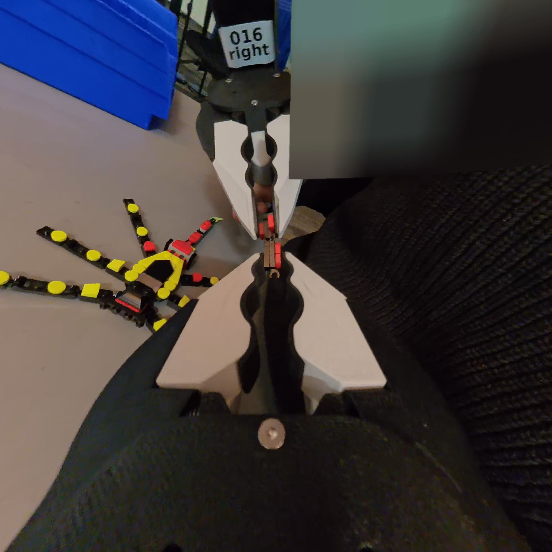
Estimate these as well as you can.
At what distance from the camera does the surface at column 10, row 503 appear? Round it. 9 centimeters
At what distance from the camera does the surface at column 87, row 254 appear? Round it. 16 centimeters
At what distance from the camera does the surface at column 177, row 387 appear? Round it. 6 centimeters
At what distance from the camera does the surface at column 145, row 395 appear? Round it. 6 centimeters
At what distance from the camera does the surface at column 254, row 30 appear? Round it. 17 centimeters
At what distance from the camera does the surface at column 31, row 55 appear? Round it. 24 centimeters
